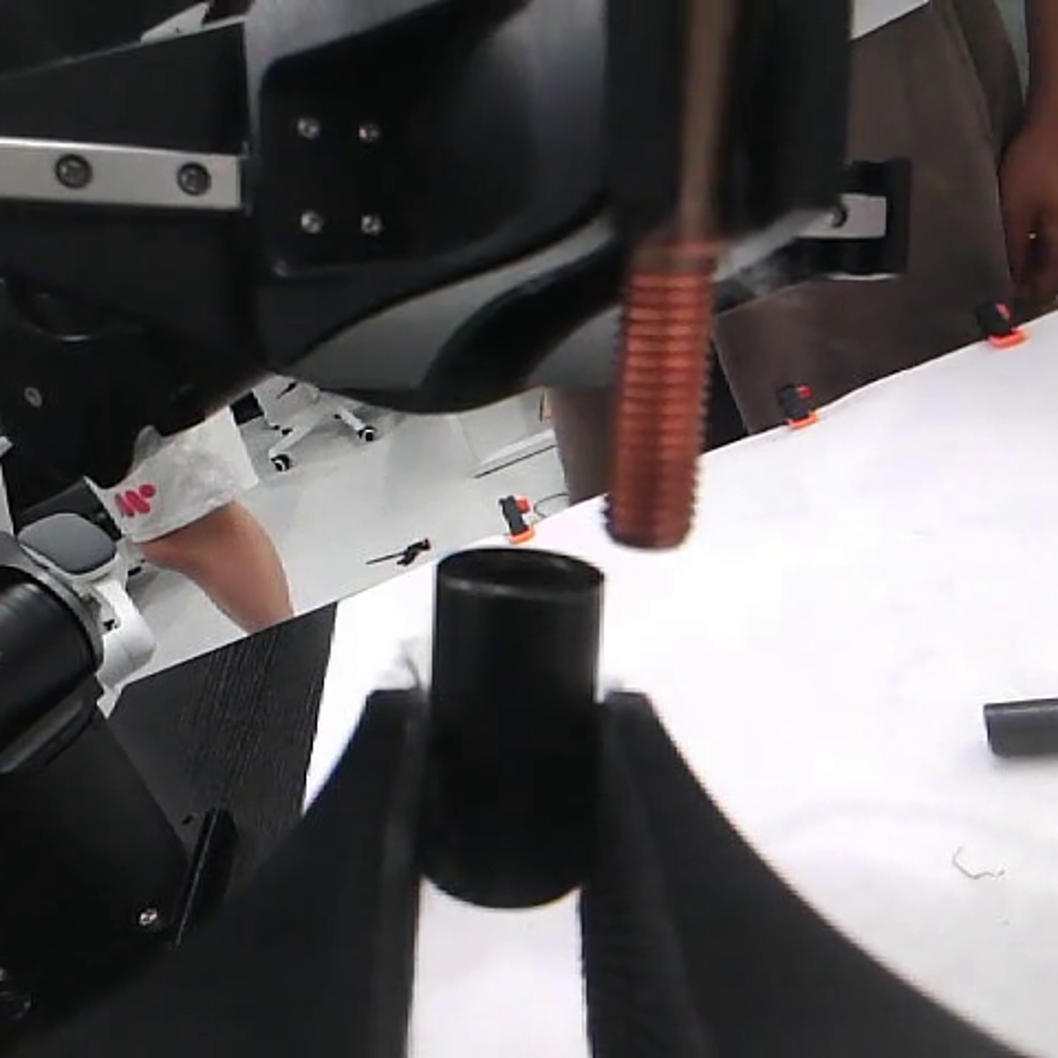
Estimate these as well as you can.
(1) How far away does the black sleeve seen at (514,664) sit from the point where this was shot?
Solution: Approximately 101 millimetres.
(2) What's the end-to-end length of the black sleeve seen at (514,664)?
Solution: Approximately 35 millimetres.
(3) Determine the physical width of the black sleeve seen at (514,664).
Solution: Approximately 17 millimetres.
